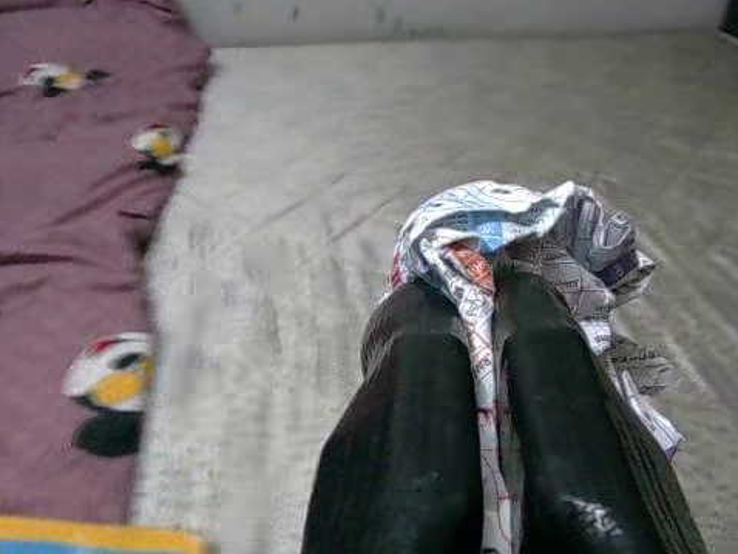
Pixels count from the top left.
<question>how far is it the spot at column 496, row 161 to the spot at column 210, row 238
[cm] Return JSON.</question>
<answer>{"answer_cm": 43.5}</answer>
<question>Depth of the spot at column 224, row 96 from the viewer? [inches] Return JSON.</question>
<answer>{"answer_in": 45.4}</answer>
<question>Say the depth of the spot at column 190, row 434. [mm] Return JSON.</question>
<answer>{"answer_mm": 563}</answer>
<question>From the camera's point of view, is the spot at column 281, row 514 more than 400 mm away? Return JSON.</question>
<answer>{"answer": true}</answer>
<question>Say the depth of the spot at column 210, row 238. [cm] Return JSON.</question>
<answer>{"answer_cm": 79.9}</answer>
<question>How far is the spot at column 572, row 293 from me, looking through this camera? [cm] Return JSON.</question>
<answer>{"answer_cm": 10.4}</answer>
